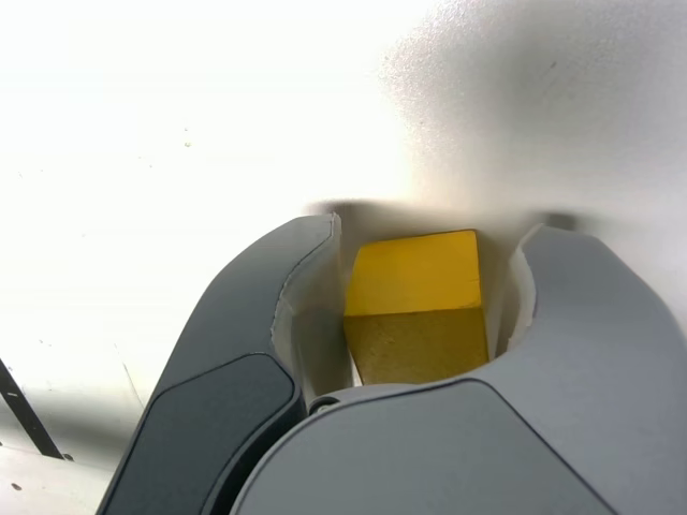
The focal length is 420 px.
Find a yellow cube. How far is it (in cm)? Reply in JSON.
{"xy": [413, 319], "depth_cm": 11.6}
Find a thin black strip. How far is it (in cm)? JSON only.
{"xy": [32, 421], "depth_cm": 28.6}
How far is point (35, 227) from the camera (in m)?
0.190
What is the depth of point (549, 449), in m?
0.053
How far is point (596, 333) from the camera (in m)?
0.069
